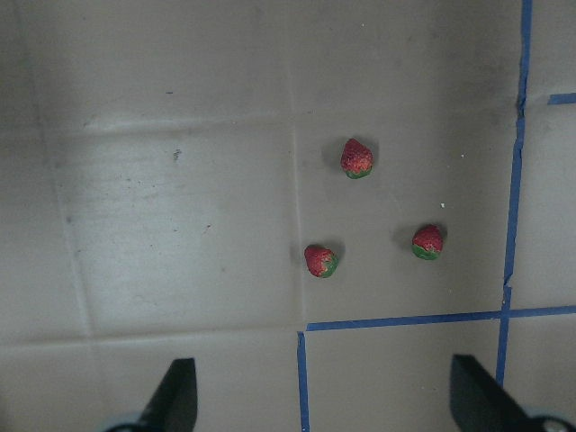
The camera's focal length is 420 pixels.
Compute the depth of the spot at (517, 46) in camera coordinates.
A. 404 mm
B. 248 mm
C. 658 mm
A. 404 mm
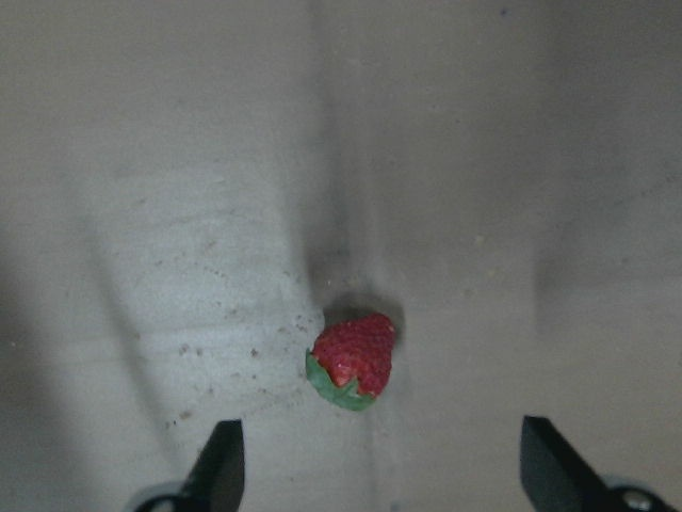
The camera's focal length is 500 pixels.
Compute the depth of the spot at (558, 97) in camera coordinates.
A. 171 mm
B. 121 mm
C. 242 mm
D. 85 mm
A. 171 mm
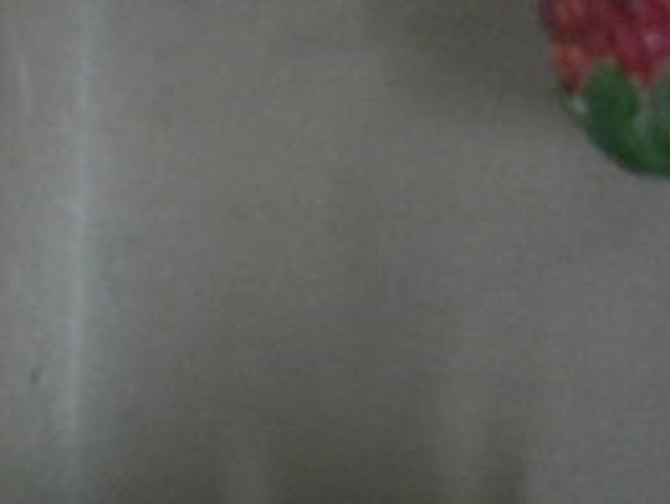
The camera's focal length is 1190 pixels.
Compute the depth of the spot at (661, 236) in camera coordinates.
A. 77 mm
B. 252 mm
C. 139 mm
C. 139 mm
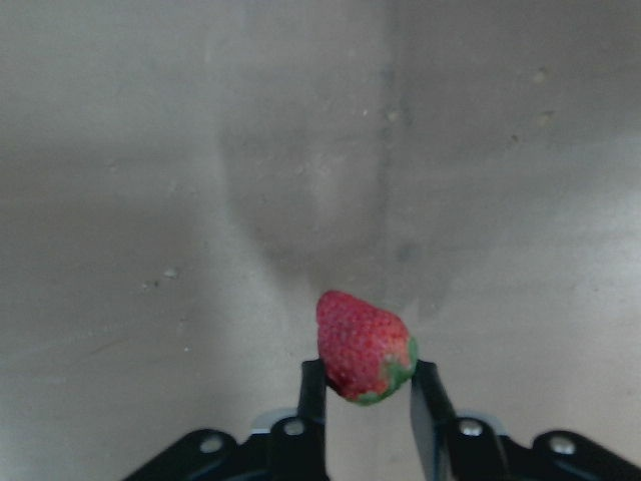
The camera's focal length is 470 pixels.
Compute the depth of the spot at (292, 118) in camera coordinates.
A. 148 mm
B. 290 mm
A. 148 mm
